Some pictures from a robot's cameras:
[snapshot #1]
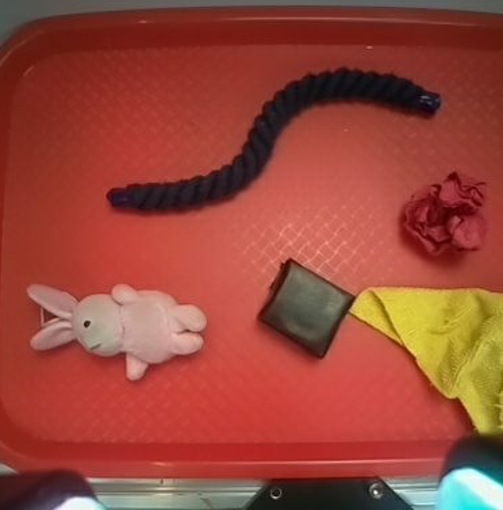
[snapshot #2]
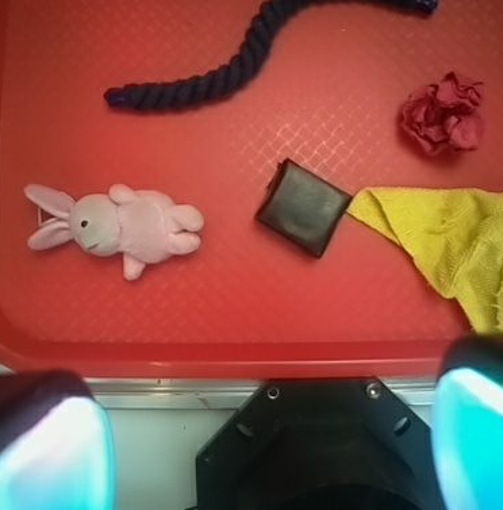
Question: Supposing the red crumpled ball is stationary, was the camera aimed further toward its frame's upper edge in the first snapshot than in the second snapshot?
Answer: yes

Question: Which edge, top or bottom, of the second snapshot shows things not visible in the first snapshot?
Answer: bottom

